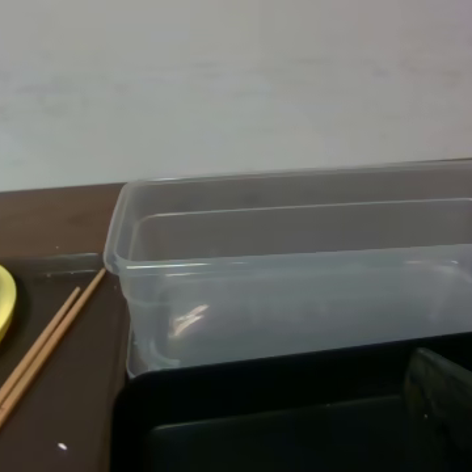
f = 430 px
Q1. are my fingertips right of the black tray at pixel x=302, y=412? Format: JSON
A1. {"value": false}

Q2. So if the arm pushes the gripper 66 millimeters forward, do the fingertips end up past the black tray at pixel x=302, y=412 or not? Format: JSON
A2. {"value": false}

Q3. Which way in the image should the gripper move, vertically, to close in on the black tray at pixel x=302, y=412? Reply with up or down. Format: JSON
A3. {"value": "down"}

